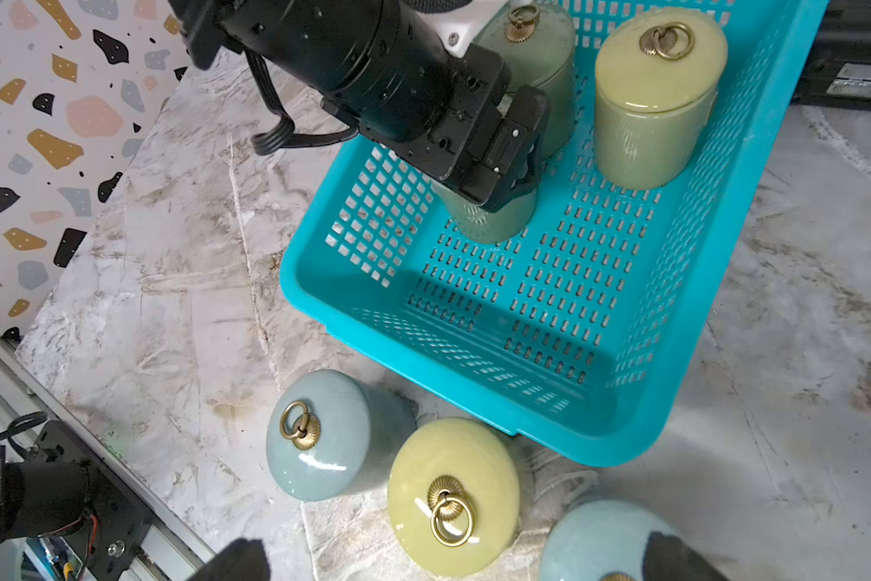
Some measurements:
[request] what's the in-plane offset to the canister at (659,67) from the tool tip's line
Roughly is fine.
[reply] Right 124 mm / up 111 mm
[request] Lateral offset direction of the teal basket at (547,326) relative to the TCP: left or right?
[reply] Right
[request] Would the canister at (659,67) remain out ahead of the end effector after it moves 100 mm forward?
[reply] Yes
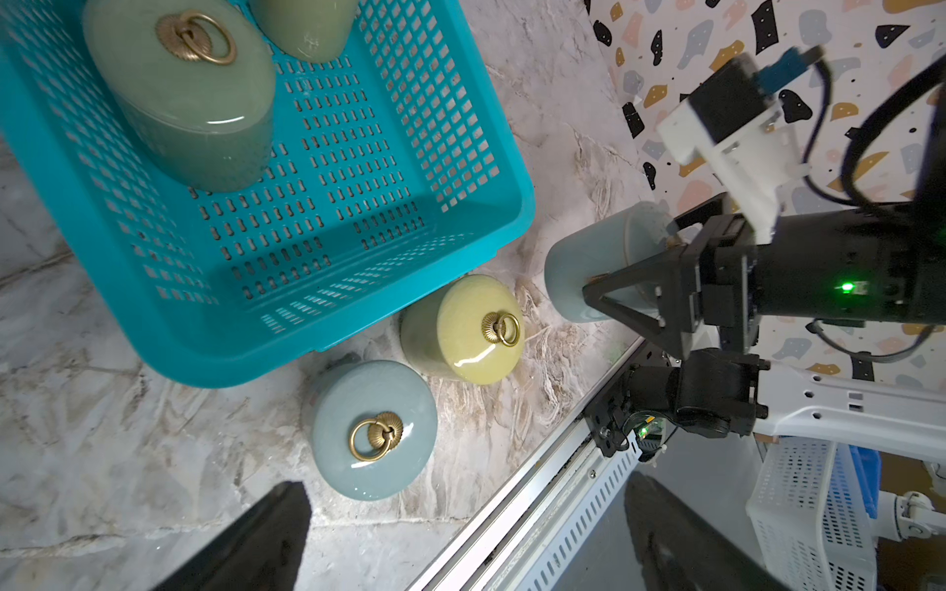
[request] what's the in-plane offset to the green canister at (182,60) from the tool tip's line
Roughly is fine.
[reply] Left 144 mm / up 117 mm
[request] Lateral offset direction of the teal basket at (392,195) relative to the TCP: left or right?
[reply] Left
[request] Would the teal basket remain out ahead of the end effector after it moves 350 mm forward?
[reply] No
